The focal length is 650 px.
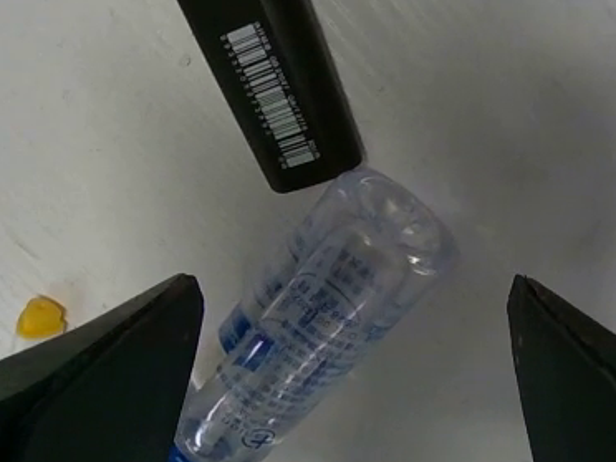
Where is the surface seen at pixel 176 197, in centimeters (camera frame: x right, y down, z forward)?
(-3.5, -0.9, 17.8)

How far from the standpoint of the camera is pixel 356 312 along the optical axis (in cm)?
14.5

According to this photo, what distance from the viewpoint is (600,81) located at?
0.131 metres

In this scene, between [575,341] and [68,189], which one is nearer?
[575,341]

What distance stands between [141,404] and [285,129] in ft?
0.211

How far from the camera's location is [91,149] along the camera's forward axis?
18.0 cm

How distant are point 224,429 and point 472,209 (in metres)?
0.085

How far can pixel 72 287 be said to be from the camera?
0.203 m

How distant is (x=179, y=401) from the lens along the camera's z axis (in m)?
0.139

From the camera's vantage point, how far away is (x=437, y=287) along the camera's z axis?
16.3 cm

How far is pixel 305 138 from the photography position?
0.145 m

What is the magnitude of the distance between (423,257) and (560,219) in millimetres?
35

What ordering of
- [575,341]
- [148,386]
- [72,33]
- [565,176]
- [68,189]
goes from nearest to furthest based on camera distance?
[575,341] < [148,386] < [565,176] < [72,33] < [68,189]

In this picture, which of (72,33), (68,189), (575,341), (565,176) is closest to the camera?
(575,341)

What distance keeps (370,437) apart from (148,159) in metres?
0.100

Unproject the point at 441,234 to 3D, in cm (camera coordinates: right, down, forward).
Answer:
(3.2, 0.1, 15.4)

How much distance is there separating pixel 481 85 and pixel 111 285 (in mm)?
122

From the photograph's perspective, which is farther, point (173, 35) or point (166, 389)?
point (173, 35)

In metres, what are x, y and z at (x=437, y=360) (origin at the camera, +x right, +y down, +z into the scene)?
(0.035, 0.035, 0.172)

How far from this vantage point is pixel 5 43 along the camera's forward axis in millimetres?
176

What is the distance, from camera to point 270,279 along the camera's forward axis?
0.510 ft

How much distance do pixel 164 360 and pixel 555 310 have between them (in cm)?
7.5
